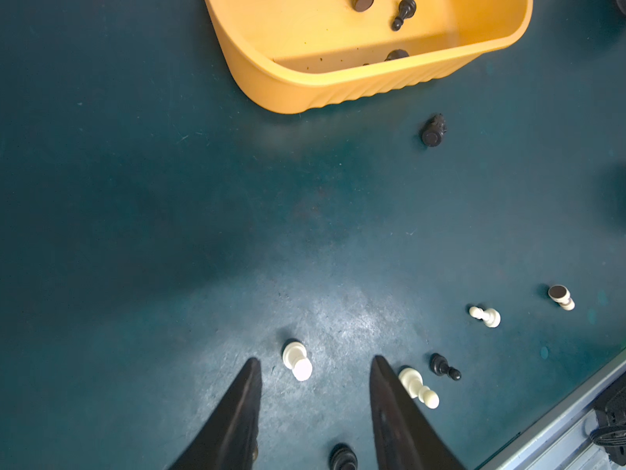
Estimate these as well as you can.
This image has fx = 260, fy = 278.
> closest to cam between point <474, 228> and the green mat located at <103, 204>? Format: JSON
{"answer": "green mat located at <103, 204>"}
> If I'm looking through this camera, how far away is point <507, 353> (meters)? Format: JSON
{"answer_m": 0.252}
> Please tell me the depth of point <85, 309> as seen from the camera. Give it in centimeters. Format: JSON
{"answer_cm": 15.7}
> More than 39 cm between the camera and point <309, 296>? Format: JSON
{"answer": false}
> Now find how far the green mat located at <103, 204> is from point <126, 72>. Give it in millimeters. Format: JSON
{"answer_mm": 82}
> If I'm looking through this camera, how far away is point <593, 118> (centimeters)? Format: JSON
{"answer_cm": 30.9}
